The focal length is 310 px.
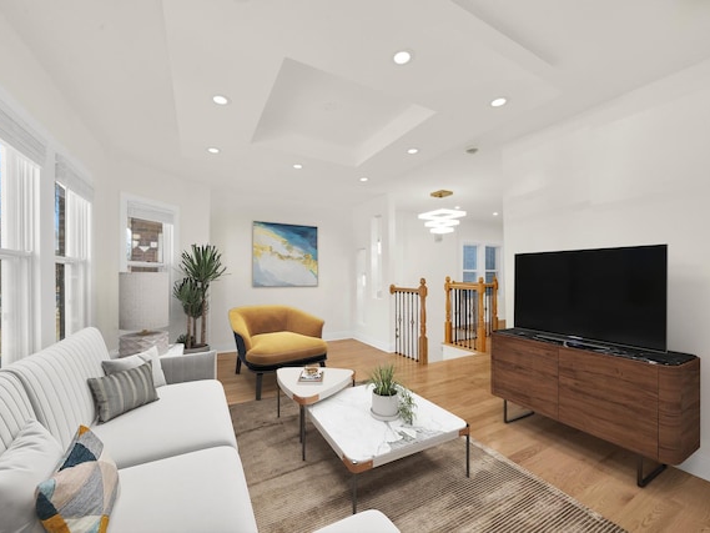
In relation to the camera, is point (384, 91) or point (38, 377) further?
point (384, 91)

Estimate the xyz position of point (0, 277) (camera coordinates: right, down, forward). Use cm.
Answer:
(-195, 6, 161)

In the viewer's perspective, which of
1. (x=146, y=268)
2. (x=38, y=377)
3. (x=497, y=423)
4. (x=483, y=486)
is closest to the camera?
(x=38, y=377)

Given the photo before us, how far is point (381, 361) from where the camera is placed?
14.7 ft

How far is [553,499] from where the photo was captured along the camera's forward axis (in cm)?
175

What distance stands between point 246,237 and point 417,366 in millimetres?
3308

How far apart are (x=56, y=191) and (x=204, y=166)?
5.51 ft

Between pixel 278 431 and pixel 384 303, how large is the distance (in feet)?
10.1

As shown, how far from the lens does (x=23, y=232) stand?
1755 millimetres

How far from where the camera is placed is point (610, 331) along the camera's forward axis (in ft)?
7.09

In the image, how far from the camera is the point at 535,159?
9.54 feet

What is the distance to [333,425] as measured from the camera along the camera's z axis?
1.88m

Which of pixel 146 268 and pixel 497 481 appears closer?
pixel 497 481

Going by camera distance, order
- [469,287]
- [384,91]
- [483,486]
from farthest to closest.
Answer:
[469,287] > [384,91] > [483,486]

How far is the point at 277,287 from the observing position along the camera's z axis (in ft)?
17.2

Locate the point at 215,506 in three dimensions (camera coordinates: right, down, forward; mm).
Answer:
(-507, 865, 1090)

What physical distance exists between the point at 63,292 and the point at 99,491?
212 cm

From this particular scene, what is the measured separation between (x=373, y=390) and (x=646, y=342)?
1746 mm

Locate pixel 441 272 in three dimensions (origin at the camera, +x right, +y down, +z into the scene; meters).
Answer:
(2.01, 0.15, 7.33)

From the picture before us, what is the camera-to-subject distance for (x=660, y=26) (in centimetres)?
175

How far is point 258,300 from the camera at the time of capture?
506 cm

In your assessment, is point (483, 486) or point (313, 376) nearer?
point (483, 486)

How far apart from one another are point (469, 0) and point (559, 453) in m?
2.82
